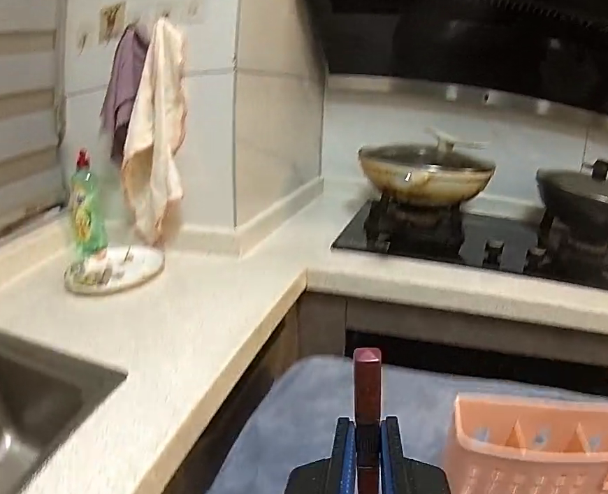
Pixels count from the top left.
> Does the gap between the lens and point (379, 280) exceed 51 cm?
yep
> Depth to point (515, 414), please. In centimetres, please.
around 31.5 cm
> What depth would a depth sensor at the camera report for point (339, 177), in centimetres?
around 133.3 cm
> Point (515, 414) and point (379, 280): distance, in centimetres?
around 44.7 cm
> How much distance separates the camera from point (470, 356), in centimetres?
around 75.9 cm
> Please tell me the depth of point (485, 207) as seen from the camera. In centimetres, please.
around 119.3 cm
